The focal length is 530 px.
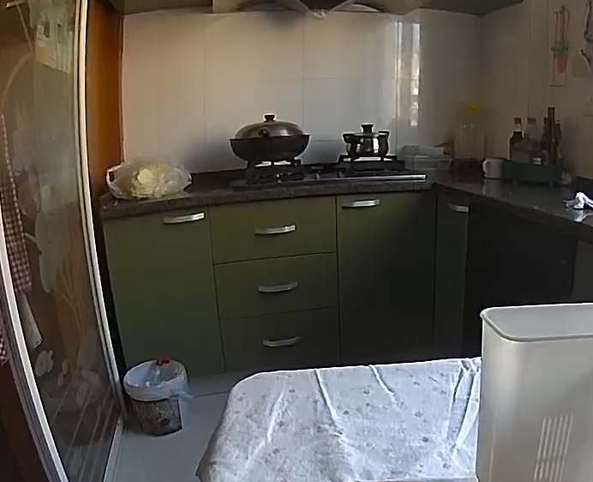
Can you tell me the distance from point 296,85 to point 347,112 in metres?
0.279

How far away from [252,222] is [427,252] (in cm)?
70.2

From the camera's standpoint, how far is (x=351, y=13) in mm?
2382

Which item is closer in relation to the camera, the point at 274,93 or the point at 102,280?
the point at 102,280

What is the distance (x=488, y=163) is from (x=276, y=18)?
1178 millimetres

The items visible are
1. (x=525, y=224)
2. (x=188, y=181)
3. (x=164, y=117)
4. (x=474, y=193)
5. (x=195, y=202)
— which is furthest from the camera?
(x=164, y=117)

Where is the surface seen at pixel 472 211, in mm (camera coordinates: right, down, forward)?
(586, -111, 1715)

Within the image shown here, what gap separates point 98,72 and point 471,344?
5.942ft

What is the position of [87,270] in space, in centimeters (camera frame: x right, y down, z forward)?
(-73.4, 7.2, 175.0)

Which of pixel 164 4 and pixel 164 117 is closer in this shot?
pixel 164 4

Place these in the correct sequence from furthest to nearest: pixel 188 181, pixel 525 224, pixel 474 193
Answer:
pixel 188 181
pixel 474 193
pixel 525 224

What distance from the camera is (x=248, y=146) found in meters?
2.085

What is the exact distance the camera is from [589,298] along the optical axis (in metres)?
1.106

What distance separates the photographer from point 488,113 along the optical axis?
243.0 centimetres

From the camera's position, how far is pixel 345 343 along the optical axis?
6.944ft

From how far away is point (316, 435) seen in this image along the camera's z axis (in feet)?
1.609

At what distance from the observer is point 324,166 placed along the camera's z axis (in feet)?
7.662

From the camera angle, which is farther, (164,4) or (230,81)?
(230,81)

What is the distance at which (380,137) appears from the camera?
7.298ft

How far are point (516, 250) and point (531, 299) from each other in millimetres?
160

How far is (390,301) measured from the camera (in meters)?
2.099

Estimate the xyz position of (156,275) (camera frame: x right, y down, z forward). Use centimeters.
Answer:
(-52.5, 11.2, 192.7)

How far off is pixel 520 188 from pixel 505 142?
0.588 meters
